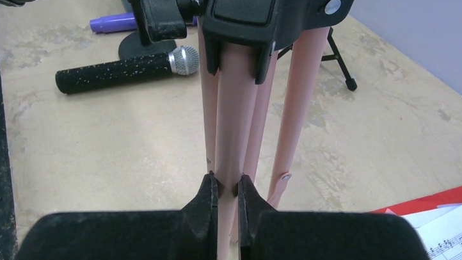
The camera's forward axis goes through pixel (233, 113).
position of the black hub wrt camera, x right, y forward, z up, units cm?
(1.3, 8.2, 3.3)

in camera coordinates (x right, y forward, z up), what is the position of the black-silver microphone? use cm.
(-17.7, 46.2, 6.9)

